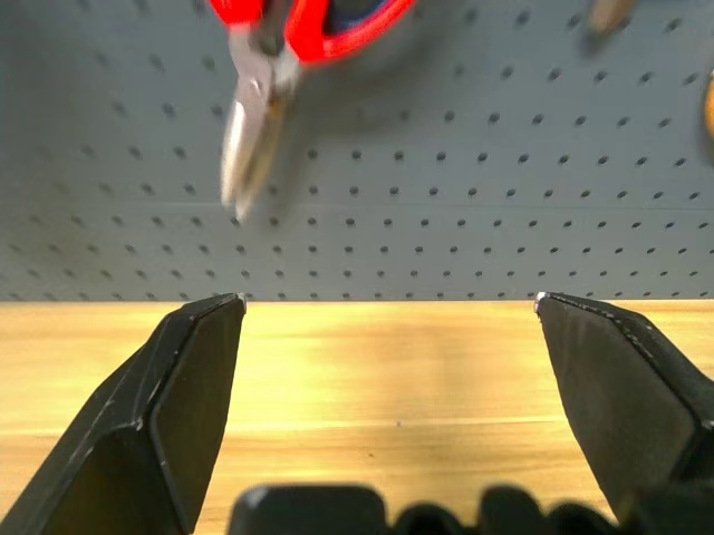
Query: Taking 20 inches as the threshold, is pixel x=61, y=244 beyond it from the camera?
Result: No
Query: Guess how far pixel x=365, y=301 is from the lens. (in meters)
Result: 0.332
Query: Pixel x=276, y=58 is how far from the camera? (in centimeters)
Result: 16.8
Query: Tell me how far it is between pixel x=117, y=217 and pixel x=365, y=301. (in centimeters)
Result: 17.5
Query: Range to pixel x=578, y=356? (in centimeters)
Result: 8.8
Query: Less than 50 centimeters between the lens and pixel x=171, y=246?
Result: Yes
